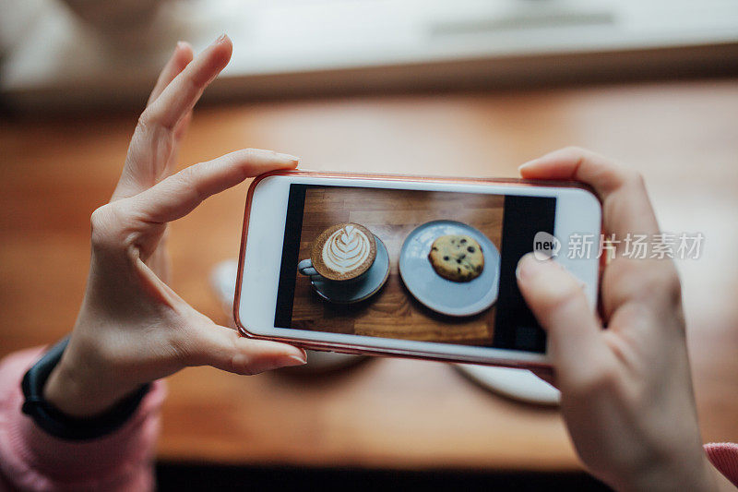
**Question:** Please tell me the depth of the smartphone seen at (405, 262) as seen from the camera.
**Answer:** about 21.4 centimeters

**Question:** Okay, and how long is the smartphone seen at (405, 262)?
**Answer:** about 13.9 centimeters

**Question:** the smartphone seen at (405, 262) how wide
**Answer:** about 7.0 centimeters

